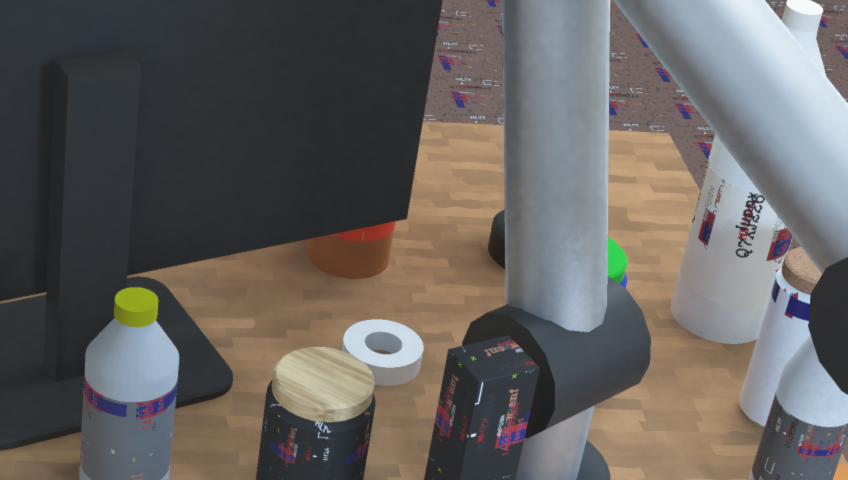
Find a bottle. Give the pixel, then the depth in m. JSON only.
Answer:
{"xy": [129, 394], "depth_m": 1.251}

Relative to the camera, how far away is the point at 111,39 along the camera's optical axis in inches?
50.77

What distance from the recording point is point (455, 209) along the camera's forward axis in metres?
1.723

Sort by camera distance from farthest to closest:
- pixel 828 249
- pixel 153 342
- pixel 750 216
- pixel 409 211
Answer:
pixel 409 211, pixel 750 216, pixel 153 342, pixel 828 249

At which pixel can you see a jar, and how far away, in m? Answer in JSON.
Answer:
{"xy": [317, 417], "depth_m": 1.252}

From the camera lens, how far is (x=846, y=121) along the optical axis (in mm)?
1043

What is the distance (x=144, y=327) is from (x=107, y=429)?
0.270ft

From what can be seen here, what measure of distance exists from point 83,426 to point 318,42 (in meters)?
0.346

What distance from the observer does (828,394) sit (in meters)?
1.302

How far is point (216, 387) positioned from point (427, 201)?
0.382 meters

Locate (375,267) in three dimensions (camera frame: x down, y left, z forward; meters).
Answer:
(0.025, 0.043, 1.601)

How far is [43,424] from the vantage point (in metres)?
1.353

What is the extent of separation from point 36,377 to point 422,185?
19.34 inches

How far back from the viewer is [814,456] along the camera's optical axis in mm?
1330

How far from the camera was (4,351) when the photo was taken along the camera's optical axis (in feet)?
4.663

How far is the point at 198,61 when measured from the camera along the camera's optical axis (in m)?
1.341

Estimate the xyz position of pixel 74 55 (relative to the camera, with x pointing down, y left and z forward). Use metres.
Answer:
(-0.132, 0.250, 1.280)

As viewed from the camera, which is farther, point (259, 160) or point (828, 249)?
point (259, 160)
